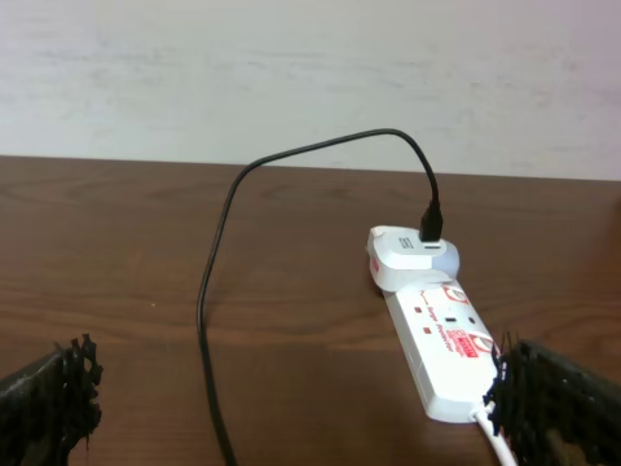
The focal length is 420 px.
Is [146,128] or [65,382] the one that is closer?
[65,382]

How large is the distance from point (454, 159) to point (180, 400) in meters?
0.517

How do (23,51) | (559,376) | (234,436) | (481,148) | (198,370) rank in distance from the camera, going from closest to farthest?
(559,376), (234,436), (198,370), (23,51), (481,148)

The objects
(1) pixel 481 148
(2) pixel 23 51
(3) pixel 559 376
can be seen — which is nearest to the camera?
(3) pixel 559 376

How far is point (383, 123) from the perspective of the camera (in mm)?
594

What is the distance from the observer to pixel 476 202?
55.1 centimetres

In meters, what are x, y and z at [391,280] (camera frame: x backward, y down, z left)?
(-0.352, 0.039, -0.066)

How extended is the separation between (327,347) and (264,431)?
0.083 metres

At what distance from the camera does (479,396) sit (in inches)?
10.37

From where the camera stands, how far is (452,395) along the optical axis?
0.264 m

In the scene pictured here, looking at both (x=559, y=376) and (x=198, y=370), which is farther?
(x=198, y=370)

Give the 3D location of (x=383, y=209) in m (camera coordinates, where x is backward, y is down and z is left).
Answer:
(-0.515, -0.029, -0.088)

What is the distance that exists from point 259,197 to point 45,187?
0.882 ft

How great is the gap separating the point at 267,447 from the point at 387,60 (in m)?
0.481

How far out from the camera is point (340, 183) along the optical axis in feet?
1.870

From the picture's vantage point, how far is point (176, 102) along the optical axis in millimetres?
557

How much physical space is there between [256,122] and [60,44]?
0.872 feet

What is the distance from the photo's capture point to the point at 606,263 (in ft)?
1.468

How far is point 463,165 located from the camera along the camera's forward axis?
636 millimetres

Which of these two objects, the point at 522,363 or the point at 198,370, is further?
the point at 198,370

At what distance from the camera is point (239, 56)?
0.534 m

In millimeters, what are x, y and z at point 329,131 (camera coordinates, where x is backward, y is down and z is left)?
(-594, -143, -26)

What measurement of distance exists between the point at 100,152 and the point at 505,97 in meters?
0.573
